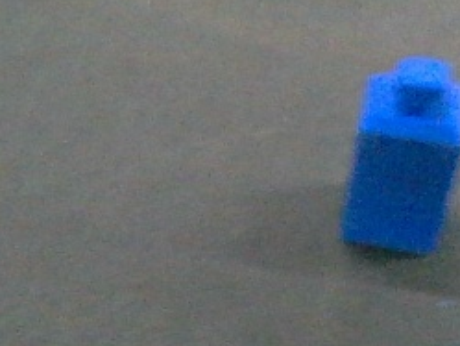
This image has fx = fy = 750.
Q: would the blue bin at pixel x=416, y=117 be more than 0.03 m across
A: yes
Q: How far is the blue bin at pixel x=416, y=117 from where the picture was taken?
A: ~32.9 cm
